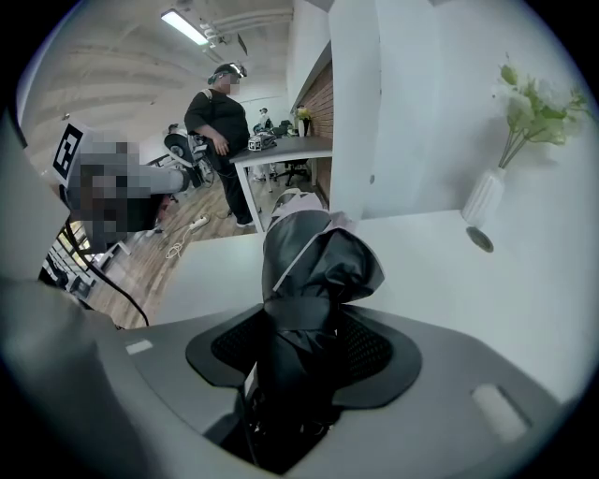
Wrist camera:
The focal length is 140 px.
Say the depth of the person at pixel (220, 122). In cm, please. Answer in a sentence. Along the camera's viewing axis, the person at pixel (220, 122) is 79.0 centimeters out.
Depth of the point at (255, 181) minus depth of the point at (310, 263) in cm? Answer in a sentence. The offset in depth of the point at (255, 181) relative to the point at (310, 263) is 253.9 centimeters.
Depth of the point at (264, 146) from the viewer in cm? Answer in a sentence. As far as I can tell, the point at (264, 146) is 93.2 centimeters from the camera.
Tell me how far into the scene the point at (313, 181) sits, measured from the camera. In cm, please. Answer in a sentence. Looking through the camera, the point at (313, 181) is about 220.0 centimeters away.
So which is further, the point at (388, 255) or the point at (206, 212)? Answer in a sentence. Seen from the camera, of the point at (388, 255) and the point at (206, 212) the further one is the point at (206, 212).
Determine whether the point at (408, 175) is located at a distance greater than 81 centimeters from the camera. No.
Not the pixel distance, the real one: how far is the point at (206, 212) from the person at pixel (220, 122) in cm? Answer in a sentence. The distance of the point at (206, 212) from the person at pixel (220, 122) is about 145.6 centimeters.
